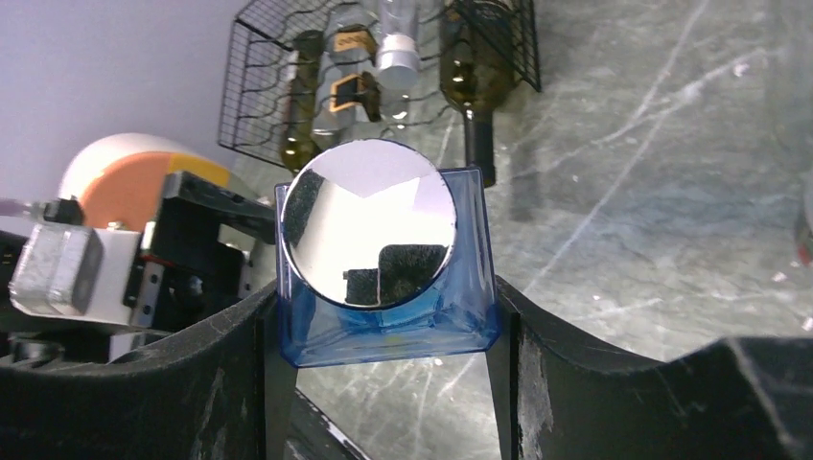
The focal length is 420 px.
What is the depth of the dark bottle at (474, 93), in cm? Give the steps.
True span ≈ 6.4 cm
Endpoints: (443, 93), (508, 93)
Span in pixels = 508 − 443 = 65 px
Distance from the camera = focal length × true span / span in pixels = 420 × 6.4 / 65 = 41.4 cm
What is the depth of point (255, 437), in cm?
9.5
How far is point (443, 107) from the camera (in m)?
0.494
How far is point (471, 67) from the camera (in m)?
0.390
